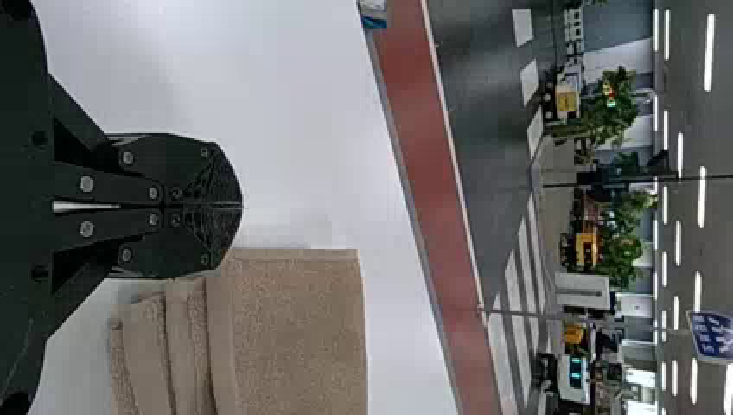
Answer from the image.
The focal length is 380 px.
> Where along the depth axis is the point at <548, 44>, counting from the camera?
31.6 ft
> Tell me the distance between the camera and the point at <391, 111>.
7.4 ft
> the depth at the point at <464, 280>?
10.6 ft
